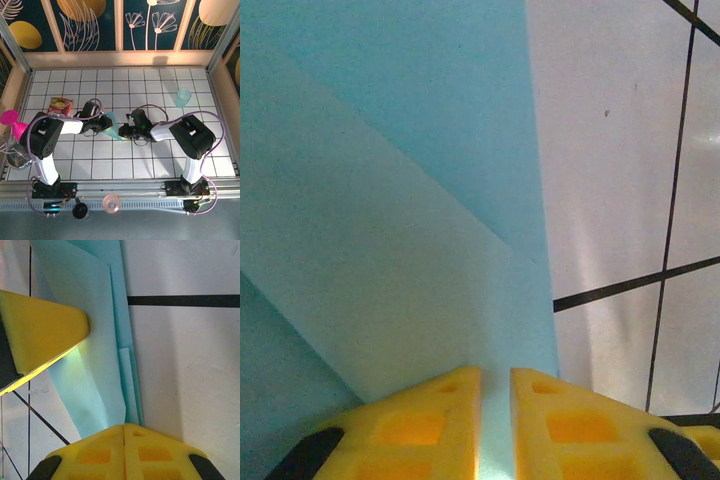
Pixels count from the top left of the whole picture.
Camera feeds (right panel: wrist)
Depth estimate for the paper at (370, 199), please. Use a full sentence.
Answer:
Measured from the camera, the paper at (370, 199) is 7.1 cm away.
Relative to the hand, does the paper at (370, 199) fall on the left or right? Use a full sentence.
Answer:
To grasp the paper at (370, 199), the jaws have to slide left.
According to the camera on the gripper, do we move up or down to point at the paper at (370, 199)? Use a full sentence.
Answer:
To point right at the paper at (370, 199), the image-frame shift for the gripper is up.
